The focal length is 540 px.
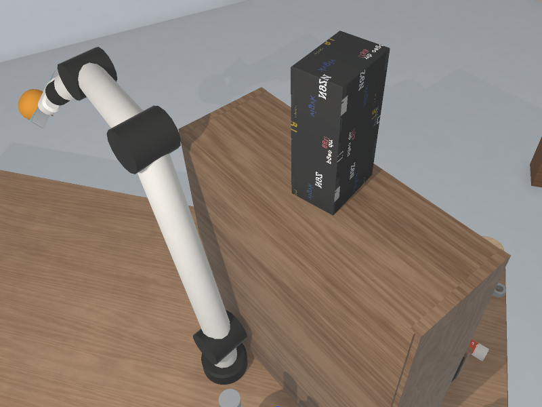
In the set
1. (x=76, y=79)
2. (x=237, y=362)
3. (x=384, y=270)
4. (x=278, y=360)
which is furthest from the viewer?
(x=237, y=362)

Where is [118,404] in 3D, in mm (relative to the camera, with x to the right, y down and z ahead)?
(-277, 364, 972)

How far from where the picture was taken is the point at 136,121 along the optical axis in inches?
26.70

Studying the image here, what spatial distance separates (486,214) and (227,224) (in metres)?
1.93

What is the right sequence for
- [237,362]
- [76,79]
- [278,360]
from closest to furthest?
[76,79], [278,360], [237,362]

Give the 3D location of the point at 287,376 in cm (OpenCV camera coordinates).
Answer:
(2.9, 29.6, 92.2)

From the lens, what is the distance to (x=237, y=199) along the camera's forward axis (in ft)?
2.33

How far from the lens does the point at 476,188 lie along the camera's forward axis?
2530 mm

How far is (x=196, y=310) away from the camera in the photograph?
34.39 inches

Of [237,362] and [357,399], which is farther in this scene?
[237,362]

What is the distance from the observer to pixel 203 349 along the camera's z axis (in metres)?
0.93

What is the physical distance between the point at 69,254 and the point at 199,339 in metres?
0.46

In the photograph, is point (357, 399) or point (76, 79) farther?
point (76, 79)

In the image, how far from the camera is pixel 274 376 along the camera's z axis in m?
0.99

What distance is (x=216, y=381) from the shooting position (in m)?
0.98

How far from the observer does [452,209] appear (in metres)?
2.44

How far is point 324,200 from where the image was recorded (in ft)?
2.07

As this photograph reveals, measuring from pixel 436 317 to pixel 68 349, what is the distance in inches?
30.73

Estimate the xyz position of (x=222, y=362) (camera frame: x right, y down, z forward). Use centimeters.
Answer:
(-8.7, 28.5, 96.2)

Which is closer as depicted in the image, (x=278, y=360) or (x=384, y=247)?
(x=384, y=247)

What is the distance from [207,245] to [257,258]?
0.18 meters

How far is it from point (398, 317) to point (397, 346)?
1.65 inches

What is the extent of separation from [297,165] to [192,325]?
57.0 cm
